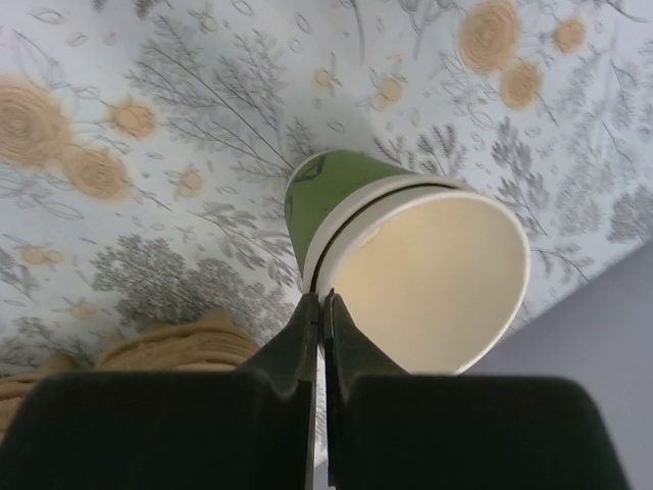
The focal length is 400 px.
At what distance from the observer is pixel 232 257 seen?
0.271 metres

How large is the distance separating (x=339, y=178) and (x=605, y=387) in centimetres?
31.7

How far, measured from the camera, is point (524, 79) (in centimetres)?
25.5

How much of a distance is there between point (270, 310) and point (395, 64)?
186 mm

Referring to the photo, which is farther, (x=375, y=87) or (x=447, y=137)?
(x=447, y=137)

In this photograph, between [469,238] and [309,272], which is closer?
[309,272]

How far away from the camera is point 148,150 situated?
0.225m

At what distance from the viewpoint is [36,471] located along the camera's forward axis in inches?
1.16

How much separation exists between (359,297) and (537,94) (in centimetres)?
18.9

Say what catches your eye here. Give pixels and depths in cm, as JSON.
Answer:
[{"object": "green cup", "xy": [327, 194], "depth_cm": 17.2}]

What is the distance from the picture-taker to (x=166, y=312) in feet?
0.919

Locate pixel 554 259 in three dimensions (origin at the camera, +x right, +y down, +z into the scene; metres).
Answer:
(0.194, 0.009, 0.340)

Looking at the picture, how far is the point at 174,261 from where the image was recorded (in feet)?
0.862

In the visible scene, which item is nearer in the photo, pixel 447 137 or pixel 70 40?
pixel 70 40

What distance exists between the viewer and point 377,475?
0.030 m

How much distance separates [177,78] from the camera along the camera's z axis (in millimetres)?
211

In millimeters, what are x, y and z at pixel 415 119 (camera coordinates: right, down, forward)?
(56, -82, 252)
